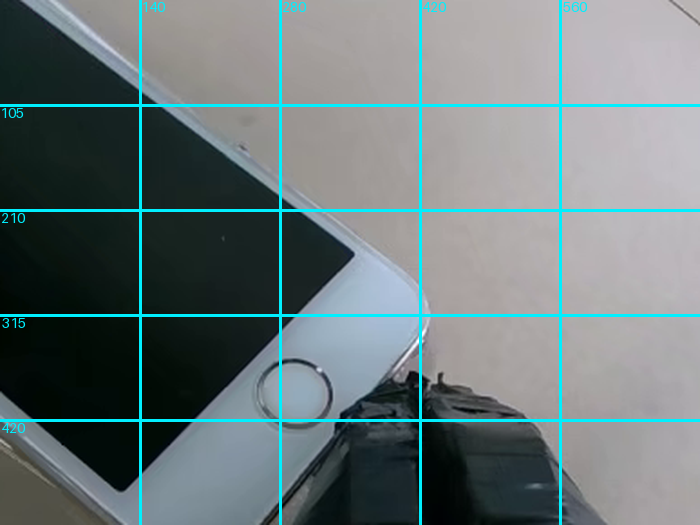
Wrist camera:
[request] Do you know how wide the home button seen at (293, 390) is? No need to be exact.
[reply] approx. 1 cm
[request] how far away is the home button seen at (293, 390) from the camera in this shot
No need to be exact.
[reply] approx. 10 cm
